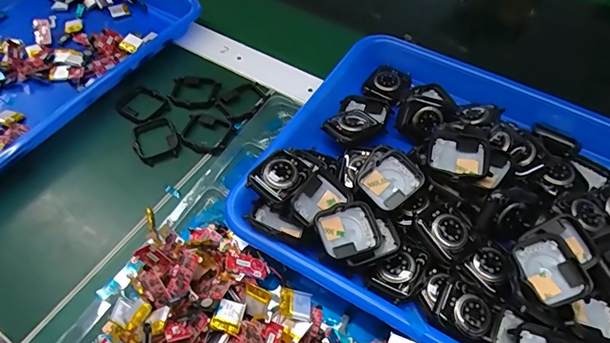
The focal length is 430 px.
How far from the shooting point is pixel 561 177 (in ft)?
1.043

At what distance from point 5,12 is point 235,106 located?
31.7 centimetres

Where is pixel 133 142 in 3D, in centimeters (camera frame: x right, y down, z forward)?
(-15.2, -2.6, 38.0)

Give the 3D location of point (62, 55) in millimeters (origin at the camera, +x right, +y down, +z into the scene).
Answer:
(-250, -119, 441)

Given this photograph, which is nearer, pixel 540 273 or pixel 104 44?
pixel 540 273

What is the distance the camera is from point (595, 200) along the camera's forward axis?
306mm

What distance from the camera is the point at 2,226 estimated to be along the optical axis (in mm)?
362

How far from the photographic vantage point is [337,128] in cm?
34.3

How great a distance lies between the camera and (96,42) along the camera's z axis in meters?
0.424

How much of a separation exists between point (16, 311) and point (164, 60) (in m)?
0.268

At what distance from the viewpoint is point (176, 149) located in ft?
1.247

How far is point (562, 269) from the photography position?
10.58 inches

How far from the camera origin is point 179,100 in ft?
1.357

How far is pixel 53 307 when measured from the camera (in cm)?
30.8

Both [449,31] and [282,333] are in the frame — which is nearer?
[282,333]

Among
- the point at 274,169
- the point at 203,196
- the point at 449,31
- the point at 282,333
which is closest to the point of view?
the point at 282,333

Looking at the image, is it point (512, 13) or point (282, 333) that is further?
point (512, 13)

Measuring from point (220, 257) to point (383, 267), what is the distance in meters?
0.110

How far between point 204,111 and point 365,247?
8.21 inches

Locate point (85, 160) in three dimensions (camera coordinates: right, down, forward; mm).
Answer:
(-202, -10, 394)

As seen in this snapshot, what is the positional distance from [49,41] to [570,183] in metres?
0.511

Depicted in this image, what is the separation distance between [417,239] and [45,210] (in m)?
0.301

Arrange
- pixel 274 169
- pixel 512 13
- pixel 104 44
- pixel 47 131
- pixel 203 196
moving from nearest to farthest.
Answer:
pixel 274 169 → pixel 203 196 → pixel 47 131 → pixel 104 44 → pixel 512 13
